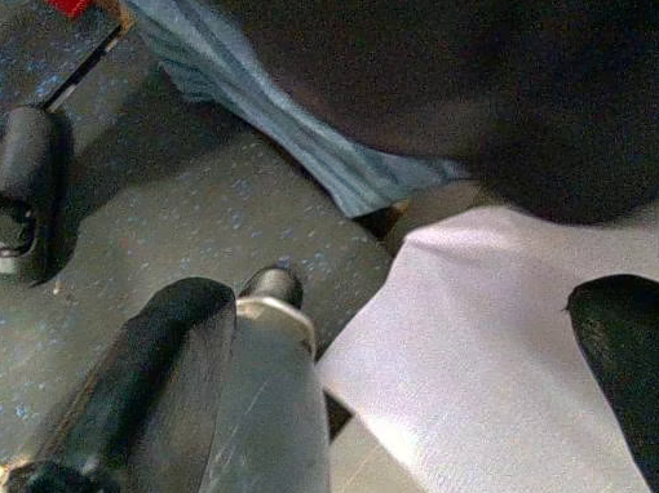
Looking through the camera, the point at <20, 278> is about 57.1cm away.
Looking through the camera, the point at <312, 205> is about 60.2cm away.
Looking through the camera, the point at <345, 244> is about 60.8cm away.
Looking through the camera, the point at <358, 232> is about 60.8cm away.
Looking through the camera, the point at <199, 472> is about 8.2cm away.
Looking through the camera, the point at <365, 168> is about 32.7cm away.
